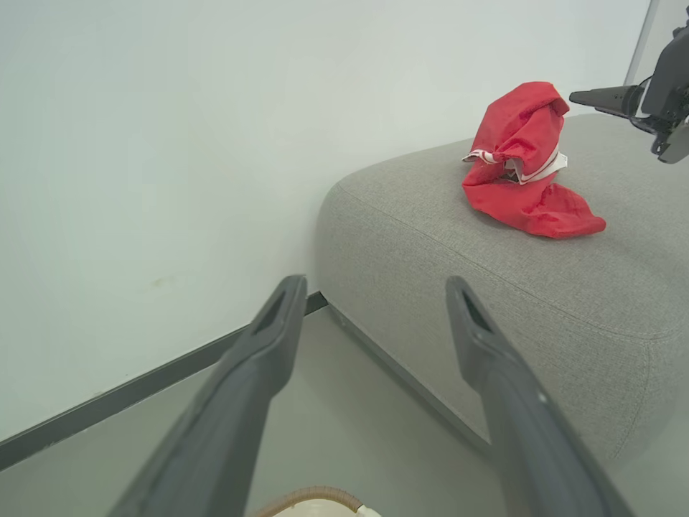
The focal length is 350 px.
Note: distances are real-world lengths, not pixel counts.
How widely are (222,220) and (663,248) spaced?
611 mm

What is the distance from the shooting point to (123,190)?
1.511ft

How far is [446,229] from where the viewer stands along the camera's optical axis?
0.47 metres

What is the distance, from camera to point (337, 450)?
533 millimetres

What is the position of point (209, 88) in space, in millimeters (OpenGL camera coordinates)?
(-169, 213, -457)

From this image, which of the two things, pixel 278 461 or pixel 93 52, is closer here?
pixel 93 52

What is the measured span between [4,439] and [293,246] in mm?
535

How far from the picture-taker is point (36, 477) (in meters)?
0.50

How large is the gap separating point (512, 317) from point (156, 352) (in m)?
0.57

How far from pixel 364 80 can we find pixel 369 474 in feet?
2.03

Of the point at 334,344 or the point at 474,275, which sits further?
the point at 334,344

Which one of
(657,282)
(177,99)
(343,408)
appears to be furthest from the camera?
(343,408)

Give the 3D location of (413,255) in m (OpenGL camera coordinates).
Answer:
(0.093, 0.004, -0.465)

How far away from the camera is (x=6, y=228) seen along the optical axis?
407 millimetres

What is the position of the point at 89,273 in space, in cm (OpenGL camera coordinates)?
(-34.1, -2.0, -48.5)

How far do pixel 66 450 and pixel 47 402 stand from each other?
79 millimetres

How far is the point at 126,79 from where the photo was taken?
0.41 meters

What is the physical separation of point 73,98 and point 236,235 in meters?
0.27

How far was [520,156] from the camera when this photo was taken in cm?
43.7

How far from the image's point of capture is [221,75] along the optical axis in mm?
457

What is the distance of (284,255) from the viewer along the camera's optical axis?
0.67 metres

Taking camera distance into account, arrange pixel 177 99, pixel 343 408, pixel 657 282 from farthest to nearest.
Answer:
1. pixel 343 408
2. pixel 177 99
3. pixel 657 282
